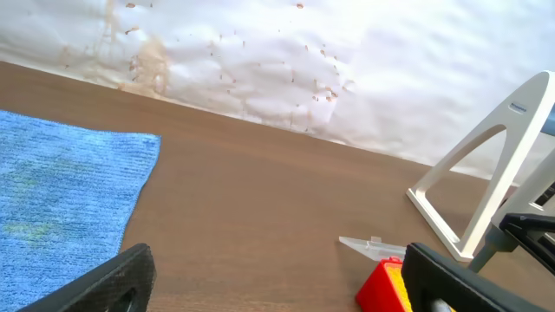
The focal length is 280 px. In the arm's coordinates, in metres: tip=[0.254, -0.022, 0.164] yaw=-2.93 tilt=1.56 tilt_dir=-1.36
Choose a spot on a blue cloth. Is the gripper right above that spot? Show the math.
Blue cloth: at (52, 199)
Spot straight below the gripper: below the image
Offset right in the image ≈ -0.193 m
Offset up in the image ≈ 0.150 m
Image right, in the arm's axes = (cos(yaw), sin(yaw)) = (cos(-2.93), sin(-2.93)) = (-0.978, -0.210)
Image up, in the arm's axes = (-sin(yaw), cos(yaw)) = (0.210, -0.978)
Move = offset right * image right + offset up * image up = -0.193 * (-0.978, -0.210) + 0.150 * (0.210, -0.978) = (0.220, -0.106) m
Target = tip + move = (0.254, -0.022) + (0.220, -0.106) = (0.474, -0.128) m
Length of the move = sqrt(0.220^2 + (-0.106)^2) = 0.244 m
Lined up (within 0.02 m)? 0.244 >= 0.02, so no
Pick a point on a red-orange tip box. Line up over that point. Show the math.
Red-orange tip box: at (387, 286)
Spot straight below the gripper: below the image
Offset right in the image ≈ 0.145 m
Offset up in the image ≈ 0.114 m
Image right, in the arm's axes = (cos(yaw), sin(yaw)) = (cos(-2.93), sin(-2.93)) = (-0.978, -0.210)
Image up, in the arm's axes = (-sin(yaw), cos(yaw)) = (0.210, -0.978)
Move = offset right * image right + offset up * image up = 0.145 * (-0.978, -0.210) + 0.114 * (0.210, -0.978) = (-0.118, -0.142) m
Target = tip + move = (0.254, -0.022) + (-0.118, -0.142) = (0.136, -0.164) m
Length of the move = sqrt((-0.118)^2 + (-0.142)^2) = 0.185 m
Already lined up (within 0.02 m)? 0.185 >= 0.02, so no
